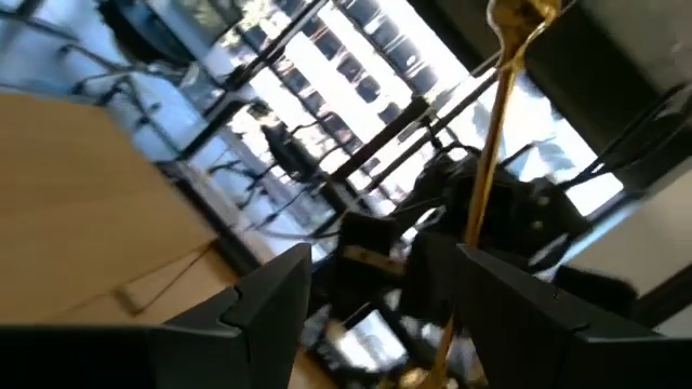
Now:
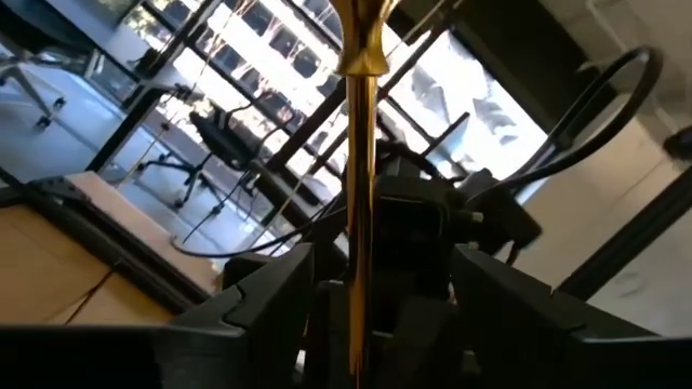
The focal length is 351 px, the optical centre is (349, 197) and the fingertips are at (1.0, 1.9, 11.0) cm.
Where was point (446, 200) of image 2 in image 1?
[519, 186]
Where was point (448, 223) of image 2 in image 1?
[520, 203]
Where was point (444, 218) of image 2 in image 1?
[517, 199]
